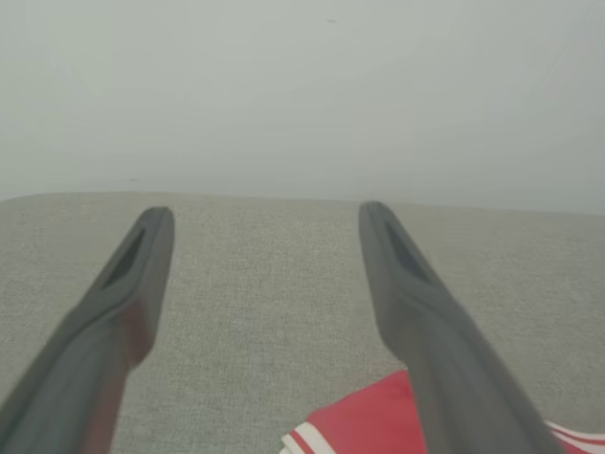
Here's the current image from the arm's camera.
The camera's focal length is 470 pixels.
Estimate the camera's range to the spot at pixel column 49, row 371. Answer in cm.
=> I'd say 6.6 cm.
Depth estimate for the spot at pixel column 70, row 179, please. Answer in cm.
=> 67.3 cm, roughly.
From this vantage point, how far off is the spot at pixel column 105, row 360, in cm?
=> 7.1 cm or so.
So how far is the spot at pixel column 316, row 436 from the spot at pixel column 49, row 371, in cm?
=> My estimate is 20.0 cm.
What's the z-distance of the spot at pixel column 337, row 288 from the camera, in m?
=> The camera is 0.351 m from the spot at pixel column 337, row 288.
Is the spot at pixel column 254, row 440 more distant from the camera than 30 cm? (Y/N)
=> N
